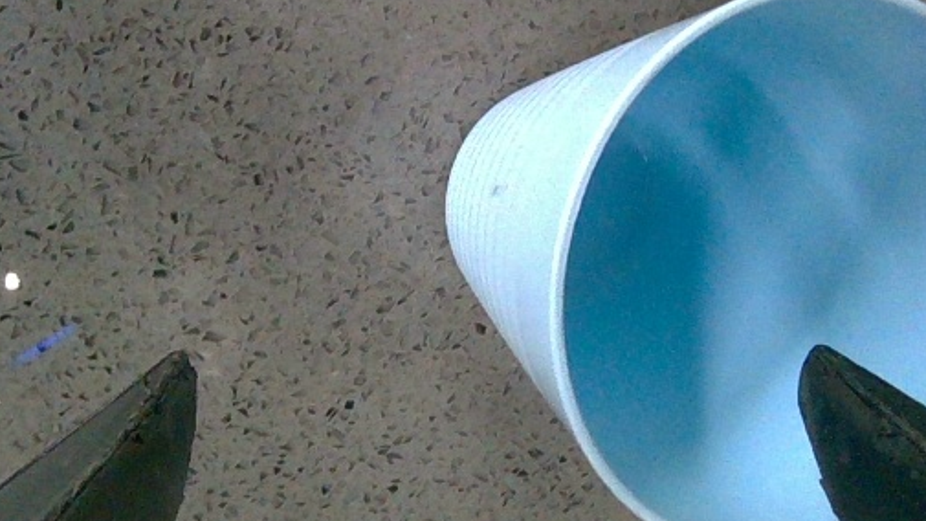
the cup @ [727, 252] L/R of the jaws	right
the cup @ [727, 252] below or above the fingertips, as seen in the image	above
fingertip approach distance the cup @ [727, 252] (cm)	5.2
